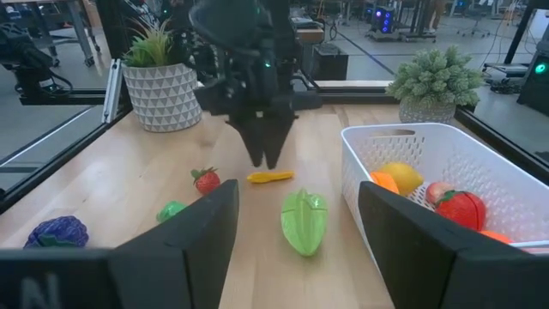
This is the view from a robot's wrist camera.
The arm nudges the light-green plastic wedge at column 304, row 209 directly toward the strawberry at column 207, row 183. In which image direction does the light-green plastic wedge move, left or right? Left
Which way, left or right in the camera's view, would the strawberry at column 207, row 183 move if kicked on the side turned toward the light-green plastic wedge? Left
